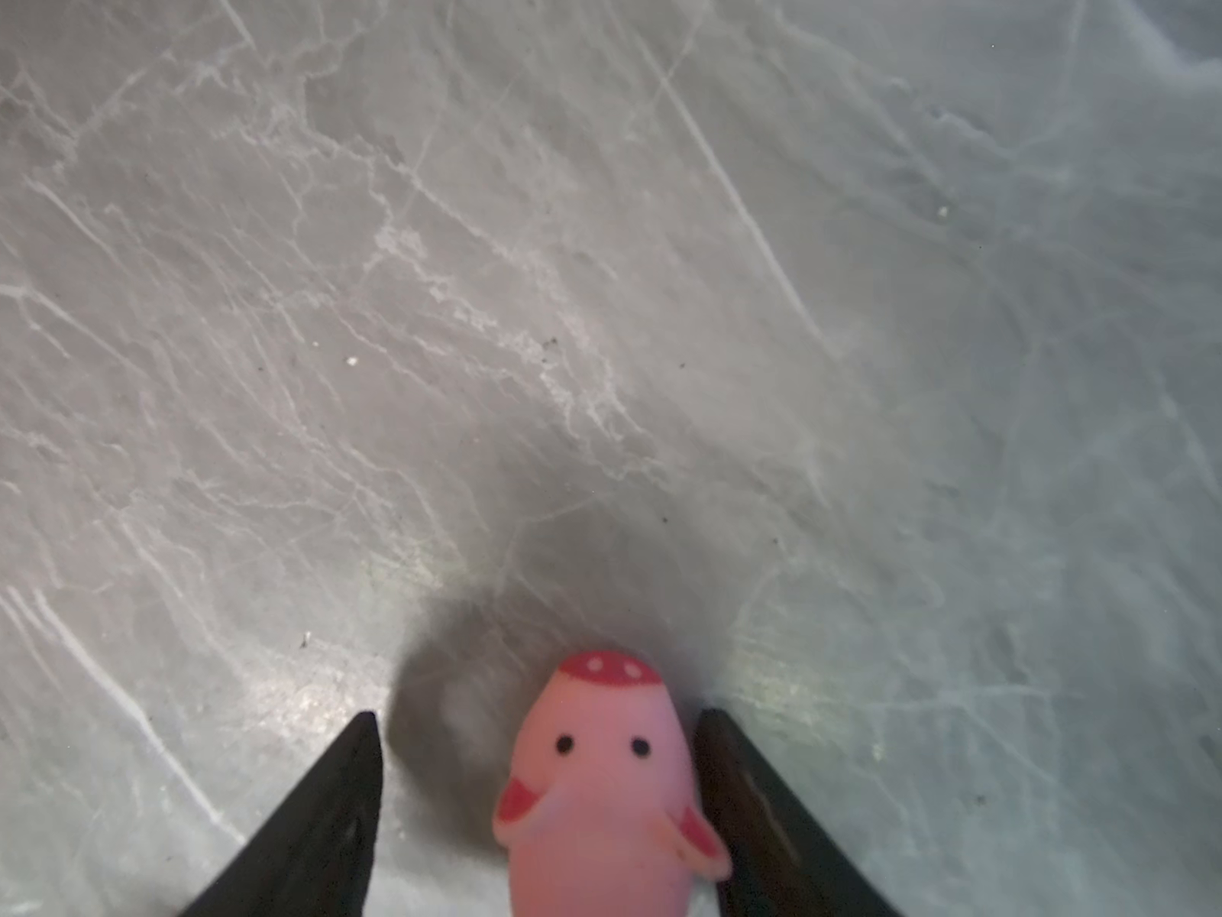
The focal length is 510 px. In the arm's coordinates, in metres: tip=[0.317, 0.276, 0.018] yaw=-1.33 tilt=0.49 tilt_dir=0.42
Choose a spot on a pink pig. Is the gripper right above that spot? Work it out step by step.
Pink pig: pixel (602, 792)
Where the gripper would land: (531, 736)
Offset right in the image: about 0.012 m
Offset up in the image: about 0.000 m
Image right, in the arm's axes = (cos(yaw), sin(yaw)) = (cos(-1.33), sin(-1.33)) = (0.238, -0.971)
Image up, in the arm's axes = (-sin(yaw), cos(yaw)) = (0.971, 0.238)
Move = offset right * image right + offset up * image up = 0.012 * (0.238, -0.971) + 0.000 * (0.971, 0.238) = (0.003, -0.012) m
Target = tip + move = (0.317, 0.276) + (0.003, -0.012) = (0.320, 0.264) m
Length of the move = sqrt(0.003^2 + (-0.012)^2) = 0.012 m
Lined up (within 0.02 m)? 0.012 < 0.02, so yes
